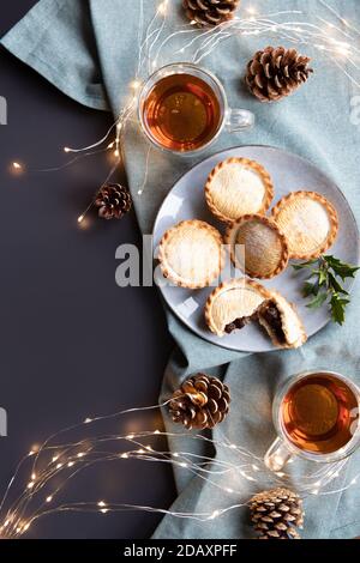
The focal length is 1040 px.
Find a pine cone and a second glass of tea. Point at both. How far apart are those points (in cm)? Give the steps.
Pine cone: pixel (276, 73), depth ≈ 98.9 cm
Second glass of tea: pixel (187, 109), depth ≈ 101.4 cm
Gap in the image plane ≈ 9.0 cm
Depth gap = 101.4 − 98.9 = 2.5 cm
Total distance = √(gap in the image plane² + depth gap²) = √(9.0² + 2.5²) = 9.3 cm
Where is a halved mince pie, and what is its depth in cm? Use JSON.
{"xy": [251, 309], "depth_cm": 100.9}
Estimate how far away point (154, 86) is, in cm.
100.5
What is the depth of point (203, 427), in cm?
100.0
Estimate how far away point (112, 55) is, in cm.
101.2
